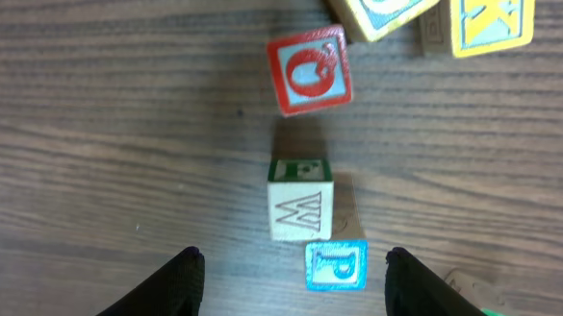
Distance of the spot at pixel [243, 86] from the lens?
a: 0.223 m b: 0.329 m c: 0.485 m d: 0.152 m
d
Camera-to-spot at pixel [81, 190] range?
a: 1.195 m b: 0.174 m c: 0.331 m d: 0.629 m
b
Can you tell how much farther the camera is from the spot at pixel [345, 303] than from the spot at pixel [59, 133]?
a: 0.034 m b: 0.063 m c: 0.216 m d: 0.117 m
a
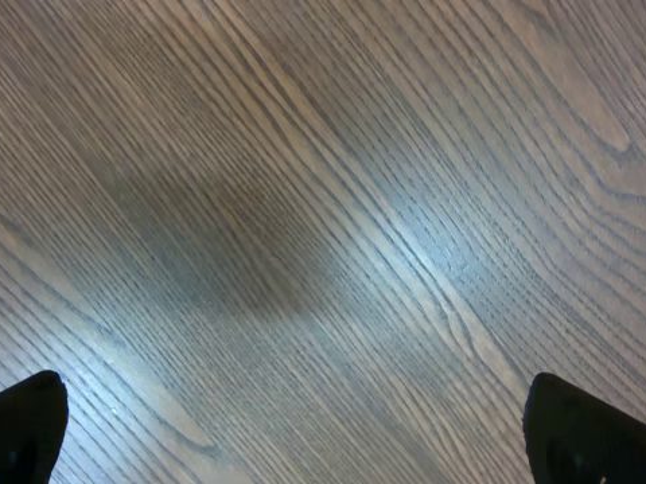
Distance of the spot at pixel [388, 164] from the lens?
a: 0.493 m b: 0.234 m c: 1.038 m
b
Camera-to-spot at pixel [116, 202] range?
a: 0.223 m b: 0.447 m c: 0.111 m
a
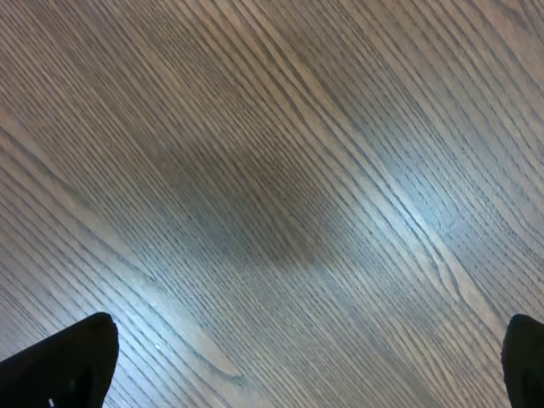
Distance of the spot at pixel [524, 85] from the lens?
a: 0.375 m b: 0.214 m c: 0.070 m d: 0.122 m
b
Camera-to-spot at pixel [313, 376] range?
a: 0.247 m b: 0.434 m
a
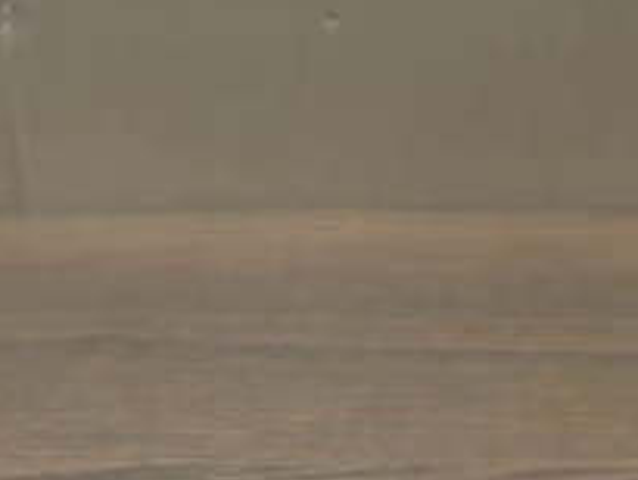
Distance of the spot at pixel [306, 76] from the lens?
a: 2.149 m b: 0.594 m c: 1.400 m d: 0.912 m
b
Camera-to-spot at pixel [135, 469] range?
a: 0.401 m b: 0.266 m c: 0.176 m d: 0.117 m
a
